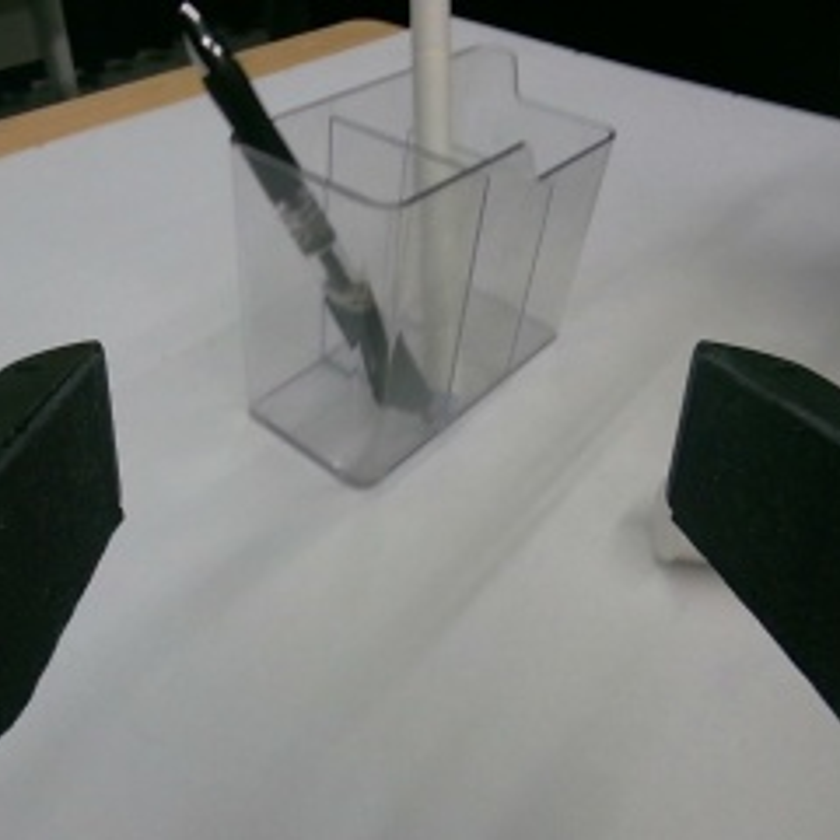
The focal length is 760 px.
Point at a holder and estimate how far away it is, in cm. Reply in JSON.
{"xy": [460, 218], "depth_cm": 20.7}
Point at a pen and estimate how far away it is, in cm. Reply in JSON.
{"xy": [397, 383], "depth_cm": 22.9}
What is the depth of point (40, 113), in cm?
52.1
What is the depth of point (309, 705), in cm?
19.7
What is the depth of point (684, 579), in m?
0.230
